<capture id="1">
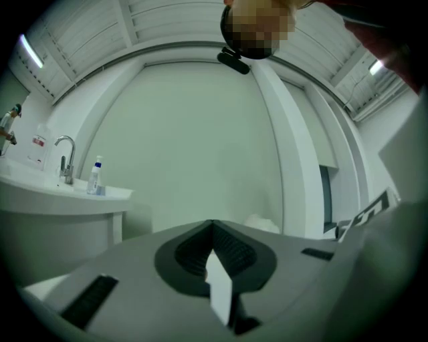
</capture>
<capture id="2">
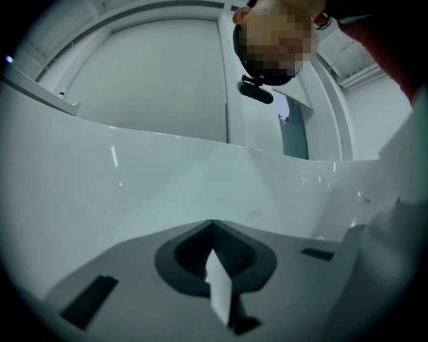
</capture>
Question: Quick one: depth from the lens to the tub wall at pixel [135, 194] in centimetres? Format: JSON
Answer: {"value_cm": 22.5}

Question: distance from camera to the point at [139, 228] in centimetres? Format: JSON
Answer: {"value_cm": 21.3}

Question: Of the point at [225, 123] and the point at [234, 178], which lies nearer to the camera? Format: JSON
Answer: {"value": "point at [234, 178]"}

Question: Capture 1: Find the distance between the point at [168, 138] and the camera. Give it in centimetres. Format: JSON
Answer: {"value_cm": 58.6}

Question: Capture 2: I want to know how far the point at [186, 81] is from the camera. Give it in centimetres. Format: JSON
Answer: {"value_cm": 48.1}

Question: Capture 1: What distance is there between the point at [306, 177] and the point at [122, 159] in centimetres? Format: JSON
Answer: {"value_cm": 112.4}

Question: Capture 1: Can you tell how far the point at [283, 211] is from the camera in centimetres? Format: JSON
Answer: {"value_cm": 55.8}

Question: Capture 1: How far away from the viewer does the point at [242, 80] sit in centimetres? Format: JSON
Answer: {"value_cm": 86.2}

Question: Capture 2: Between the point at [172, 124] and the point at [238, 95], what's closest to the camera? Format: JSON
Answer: {"value": "point at [238, 95]"}

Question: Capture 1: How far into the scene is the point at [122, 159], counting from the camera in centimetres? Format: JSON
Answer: {"value_cm": 51.5}

